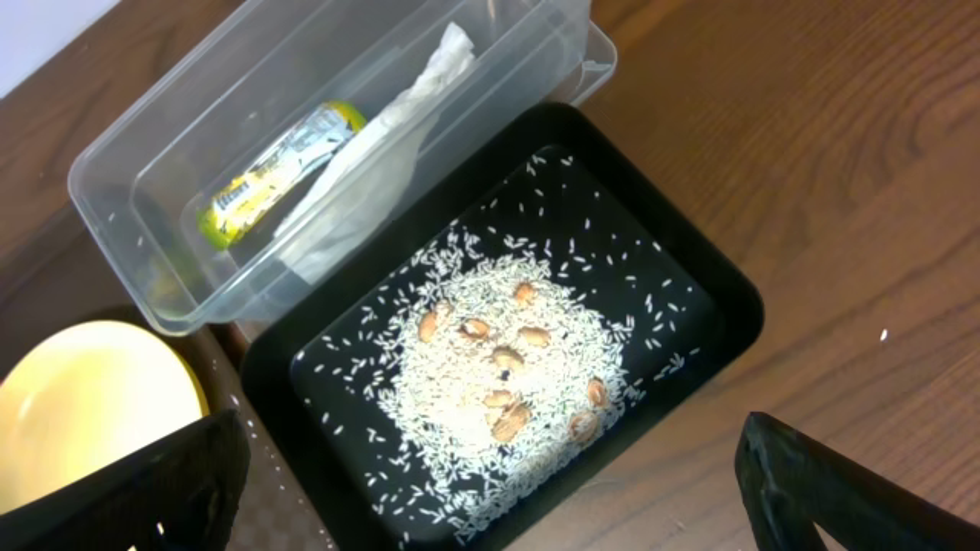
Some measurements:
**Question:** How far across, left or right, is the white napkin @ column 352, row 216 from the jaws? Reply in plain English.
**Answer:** That's 8.3 cm to the left.

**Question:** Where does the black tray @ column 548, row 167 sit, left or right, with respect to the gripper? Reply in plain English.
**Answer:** For the black tray, it's right.

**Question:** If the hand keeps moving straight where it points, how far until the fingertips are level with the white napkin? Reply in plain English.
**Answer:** 21.9 cm forward.

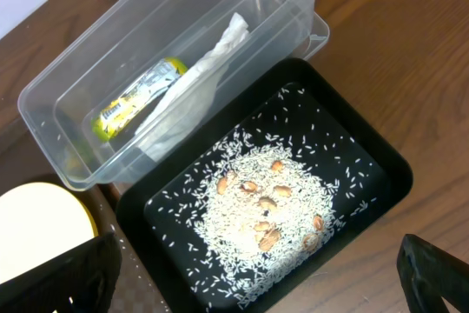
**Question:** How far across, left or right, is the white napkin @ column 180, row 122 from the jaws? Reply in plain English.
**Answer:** That's 8.3 cm to the left.

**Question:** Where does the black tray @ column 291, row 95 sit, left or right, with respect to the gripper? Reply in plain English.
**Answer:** For the black tray, it's right.

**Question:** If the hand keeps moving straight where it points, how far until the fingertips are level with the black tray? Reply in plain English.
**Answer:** 26.4 cm forward.

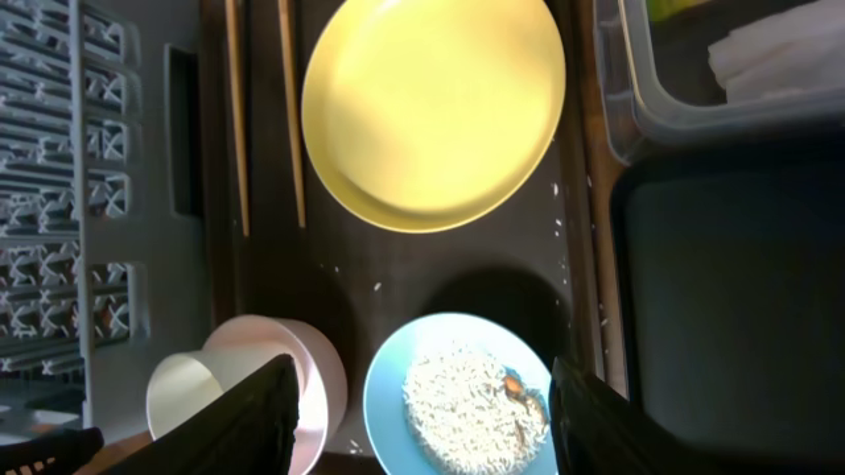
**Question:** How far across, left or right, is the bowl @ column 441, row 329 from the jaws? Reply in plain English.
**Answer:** That's 1.4 cm to the right.

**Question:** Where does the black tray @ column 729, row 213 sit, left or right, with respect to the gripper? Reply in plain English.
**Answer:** For the black tray @ column 729, row 213, it's right.

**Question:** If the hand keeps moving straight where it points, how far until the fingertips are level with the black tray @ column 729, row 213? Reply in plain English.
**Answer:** 14.9 cm forward.

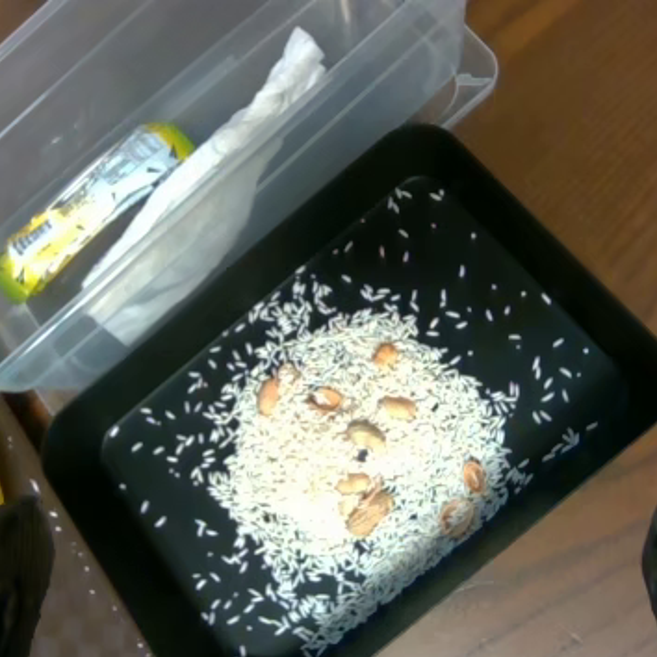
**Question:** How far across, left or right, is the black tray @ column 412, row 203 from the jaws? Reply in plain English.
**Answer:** That's 3.9 cm to the right.

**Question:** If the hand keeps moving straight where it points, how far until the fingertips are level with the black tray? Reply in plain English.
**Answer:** 26.5 cm forward.

